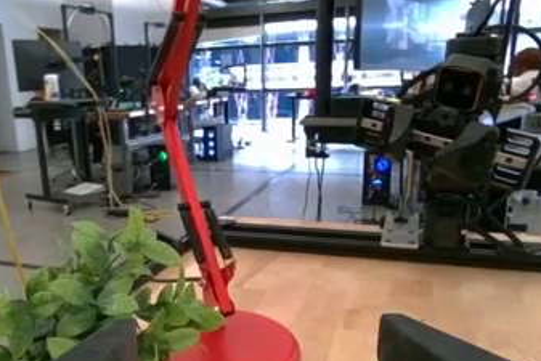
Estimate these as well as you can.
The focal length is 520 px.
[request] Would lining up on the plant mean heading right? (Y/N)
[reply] N
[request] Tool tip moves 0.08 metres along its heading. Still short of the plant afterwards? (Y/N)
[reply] Y
